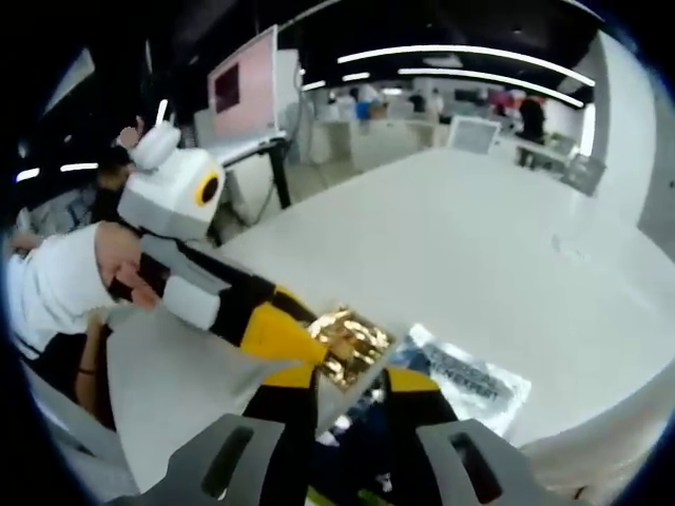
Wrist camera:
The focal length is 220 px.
Query: Is the printed sachet at (465, 377) farther from the camera than the gold foil sachet at (348, 343), or is it the other way around?
Result: gold foil sachet
Query: Could you estimate how far point (380, 424) is from the camera in inches?
Result: 4.7
Query: From the gold foil sachet at (348, 343), how far is the printed sachet at (465, 377) in inches?
Result: 3.9
